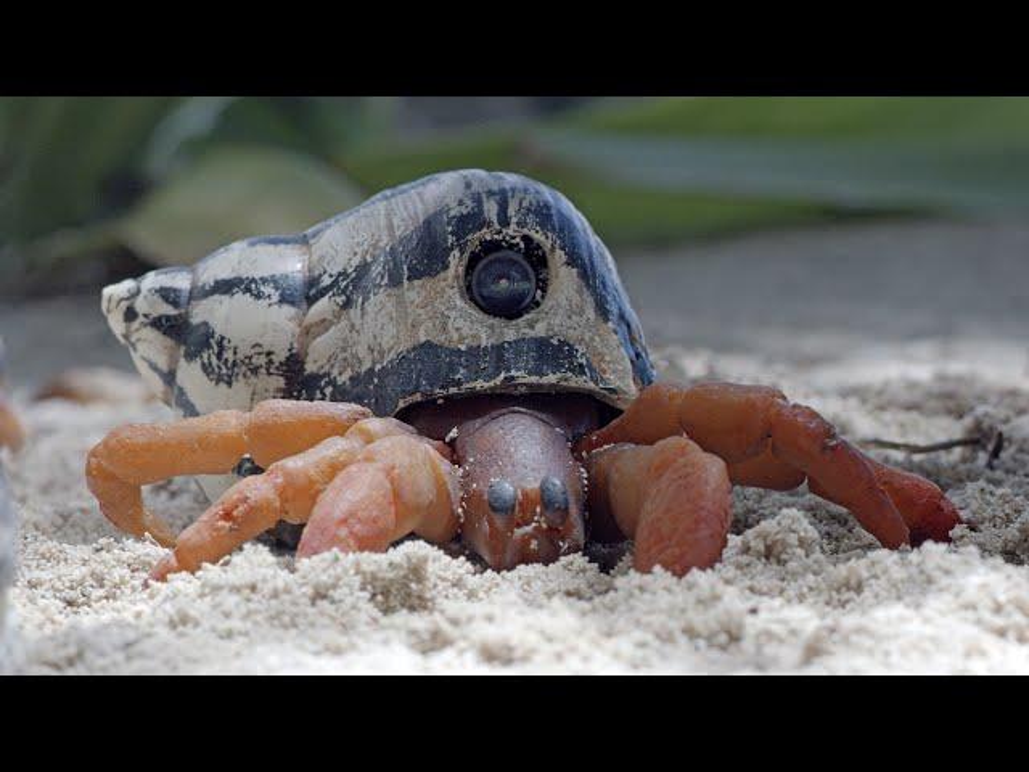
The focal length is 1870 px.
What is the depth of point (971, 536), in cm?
33.4
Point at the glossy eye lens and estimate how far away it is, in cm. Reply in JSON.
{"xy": [504, 283], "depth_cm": 34.8}
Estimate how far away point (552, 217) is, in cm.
35.1
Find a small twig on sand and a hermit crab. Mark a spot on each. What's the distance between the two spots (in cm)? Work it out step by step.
Small twig on sand: at (946, 446), depth ≈ 39.2 cm
Hermit crab: at (454, 396), depth ≈ 35.1 cm
Gap across the image ≈ 10.2 cm
Depth gap = 39.2 − 35.1 = 4.1 cm
Distance = √(gap across the image² + depth gap²) = √(10.2² + 4.1²) = 11.0 cm
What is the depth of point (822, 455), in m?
0.332
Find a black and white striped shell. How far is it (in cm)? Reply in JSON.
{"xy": [388, 306], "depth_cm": 35.4}
